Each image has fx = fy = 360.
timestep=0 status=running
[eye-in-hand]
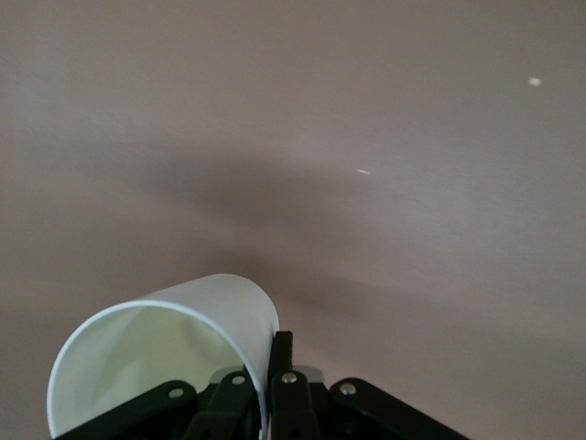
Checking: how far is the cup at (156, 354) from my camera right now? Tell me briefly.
Depth: 17.2 cm.

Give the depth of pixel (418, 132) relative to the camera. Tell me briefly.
Looks like 24.8 cm.

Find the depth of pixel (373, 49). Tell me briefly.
Around 24.6 cm.

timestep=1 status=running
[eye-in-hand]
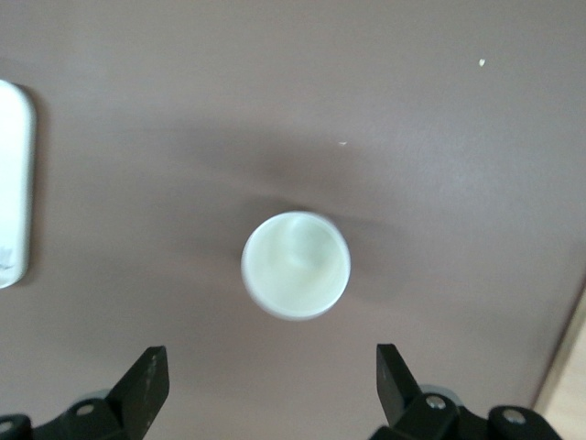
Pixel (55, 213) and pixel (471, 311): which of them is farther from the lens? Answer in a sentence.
Pixel (55, 213) is farther.

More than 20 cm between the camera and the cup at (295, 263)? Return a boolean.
True

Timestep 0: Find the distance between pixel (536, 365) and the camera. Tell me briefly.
Around 25.2 cm.

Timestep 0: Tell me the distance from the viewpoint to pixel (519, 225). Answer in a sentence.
That's 24.6 cm.

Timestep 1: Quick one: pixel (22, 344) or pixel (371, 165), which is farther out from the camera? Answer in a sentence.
Pixel (22, 344), it's more distant.

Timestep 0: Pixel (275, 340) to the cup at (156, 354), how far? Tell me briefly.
Approximately 6.5 cm.

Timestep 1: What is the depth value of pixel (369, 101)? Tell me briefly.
Approximately 30.5 cm.

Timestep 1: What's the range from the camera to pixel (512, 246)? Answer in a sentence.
I'd estimate 30.5 cm.

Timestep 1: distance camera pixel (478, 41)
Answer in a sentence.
It's 28.4 cm away.

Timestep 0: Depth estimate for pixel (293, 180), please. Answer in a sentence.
I'd say 25.9 cm.

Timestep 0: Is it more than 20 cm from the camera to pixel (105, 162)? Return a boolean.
True

